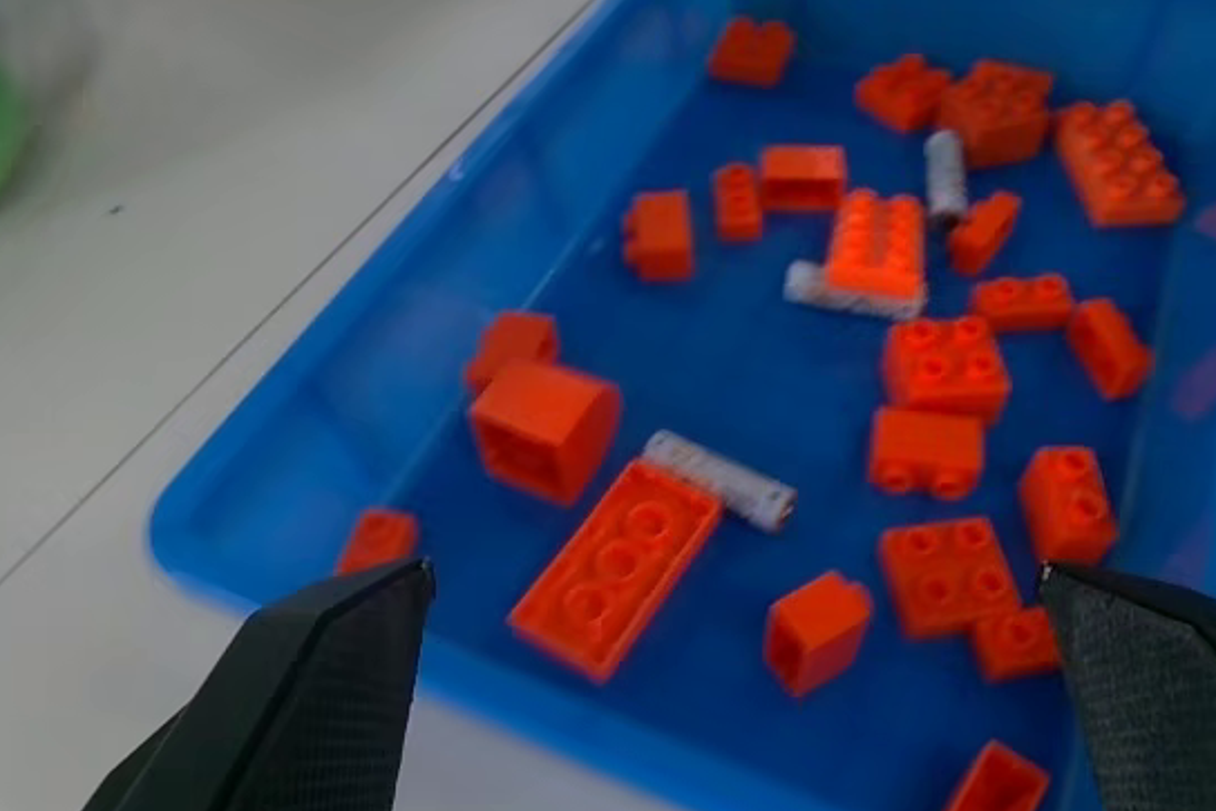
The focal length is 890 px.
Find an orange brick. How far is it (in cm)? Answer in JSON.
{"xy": [613, 575], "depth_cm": 23.8}
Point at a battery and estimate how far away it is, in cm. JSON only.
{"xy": [756, 497], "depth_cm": 25.2}
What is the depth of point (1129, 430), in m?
0.269
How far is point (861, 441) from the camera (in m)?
0.275
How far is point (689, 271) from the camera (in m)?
0.310
